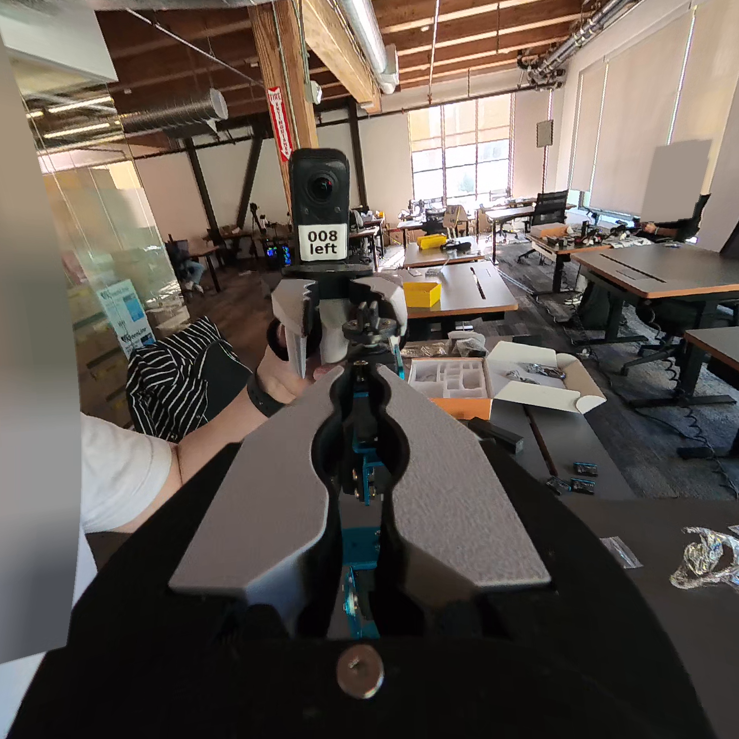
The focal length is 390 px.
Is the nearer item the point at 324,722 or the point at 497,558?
the point at 324,722

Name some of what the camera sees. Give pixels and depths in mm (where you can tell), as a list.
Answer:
- foam tray (455,377): 1479 mm
- black bar (496,433)
- dark table (707,665): 320 mm

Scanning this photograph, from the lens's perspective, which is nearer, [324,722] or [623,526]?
[324,722]

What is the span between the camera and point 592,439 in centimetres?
116.2

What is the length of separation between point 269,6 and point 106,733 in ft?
12.297

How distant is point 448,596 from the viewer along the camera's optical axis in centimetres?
6.3

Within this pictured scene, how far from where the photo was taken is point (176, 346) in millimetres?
1696

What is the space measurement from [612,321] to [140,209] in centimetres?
401.9

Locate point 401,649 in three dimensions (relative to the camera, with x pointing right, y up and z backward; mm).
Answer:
(4, -38, -49)

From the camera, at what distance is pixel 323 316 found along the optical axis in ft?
0.943

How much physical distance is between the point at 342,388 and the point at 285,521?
2.11 inches

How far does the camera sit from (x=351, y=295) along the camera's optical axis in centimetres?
27.9

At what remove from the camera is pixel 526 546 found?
68 millimetres

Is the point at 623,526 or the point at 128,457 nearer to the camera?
the point at 128,457

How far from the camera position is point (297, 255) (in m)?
0.334

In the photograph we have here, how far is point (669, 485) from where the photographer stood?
1.857 metres

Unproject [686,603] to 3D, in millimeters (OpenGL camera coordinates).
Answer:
(313, -233, -369)

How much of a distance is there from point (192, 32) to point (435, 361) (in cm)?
518.2
